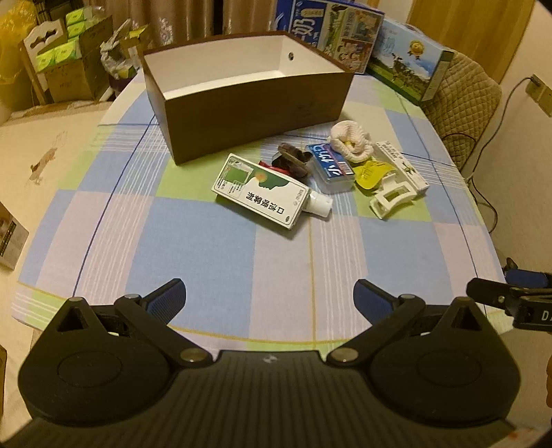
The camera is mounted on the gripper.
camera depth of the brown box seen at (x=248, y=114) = 37.1 cm
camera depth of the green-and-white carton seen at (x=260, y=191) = 31.4 cm
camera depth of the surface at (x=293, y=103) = 39.9 cm
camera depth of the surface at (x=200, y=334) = 24.4 cm
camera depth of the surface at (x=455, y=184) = 44.5 cm
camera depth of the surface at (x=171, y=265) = 28.4 cm
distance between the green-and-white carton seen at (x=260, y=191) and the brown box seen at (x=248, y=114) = 14.1 cm
